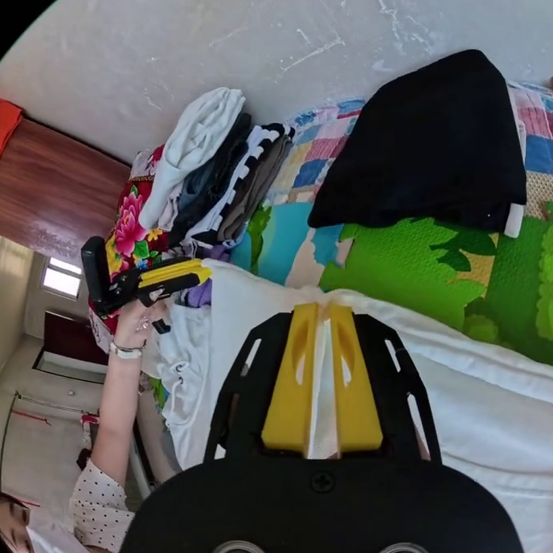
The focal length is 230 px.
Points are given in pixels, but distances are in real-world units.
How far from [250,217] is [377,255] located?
0.359m

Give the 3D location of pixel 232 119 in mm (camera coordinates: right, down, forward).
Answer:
(-118, -372, 476)

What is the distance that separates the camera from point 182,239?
0.675 metres

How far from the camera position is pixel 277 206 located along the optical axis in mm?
491

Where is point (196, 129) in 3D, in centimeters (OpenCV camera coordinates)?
(-17.8, -30.7, 41.9)

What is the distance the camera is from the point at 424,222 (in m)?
0.229

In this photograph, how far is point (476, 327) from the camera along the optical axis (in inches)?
5.93

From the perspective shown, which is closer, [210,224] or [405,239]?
[405,239]

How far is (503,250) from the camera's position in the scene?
15.0 cm

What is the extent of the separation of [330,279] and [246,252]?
0.260m

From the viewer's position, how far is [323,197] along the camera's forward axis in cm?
33.5

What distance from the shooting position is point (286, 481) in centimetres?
3.9

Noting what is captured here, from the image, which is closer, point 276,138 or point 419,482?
point 419,482

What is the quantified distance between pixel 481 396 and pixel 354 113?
59.2 centimetres

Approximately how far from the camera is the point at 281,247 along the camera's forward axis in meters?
0.425

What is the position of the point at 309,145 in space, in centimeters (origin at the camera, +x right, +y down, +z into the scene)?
(6.7, -32.6, 51.5)

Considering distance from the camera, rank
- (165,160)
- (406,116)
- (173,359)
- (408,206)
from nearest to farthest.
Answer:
1. (408,206)
2. (406,116)
3. (165,160)
4. (173,359)

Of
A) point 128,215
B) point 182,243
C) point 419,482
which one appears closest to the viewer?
point 419,482

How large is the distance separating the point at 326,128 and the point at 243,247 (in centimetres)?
35.9

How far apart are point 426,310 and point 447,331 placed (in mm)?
40

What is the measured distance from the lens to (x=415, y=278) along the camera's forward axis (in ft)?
0.712

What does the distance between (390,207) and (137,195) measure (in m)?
1.038

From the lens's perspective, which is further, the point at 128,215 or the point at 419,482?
the point at 128,215
